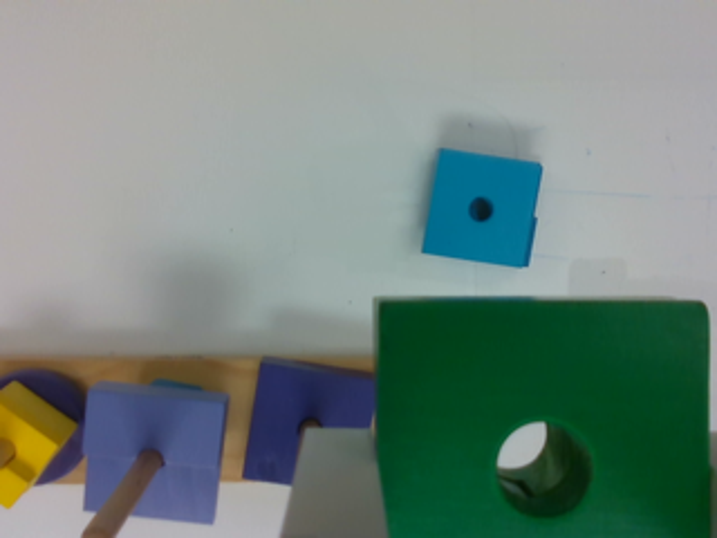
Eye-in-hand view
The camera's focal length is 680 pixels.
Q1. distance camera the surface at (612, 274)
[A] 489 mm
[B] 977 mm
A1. A

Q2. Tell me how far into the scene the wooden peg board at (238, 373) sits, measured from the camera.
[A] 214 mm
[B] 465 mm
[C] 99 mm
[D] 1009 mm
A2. B

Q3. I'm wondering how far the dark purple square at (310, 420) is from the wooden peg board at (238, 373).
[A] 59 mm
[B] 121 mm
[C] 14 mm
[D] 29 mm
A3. A

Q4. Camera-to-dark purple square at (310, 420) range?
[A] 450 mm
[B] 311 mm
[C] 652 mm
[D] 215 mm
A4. A

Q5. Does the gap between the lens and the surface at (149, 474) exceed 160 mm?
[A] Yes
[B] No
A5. A

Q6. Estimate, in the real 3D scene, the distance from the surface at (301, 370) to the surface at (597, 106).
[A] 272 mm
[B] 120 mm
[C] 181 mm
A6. A

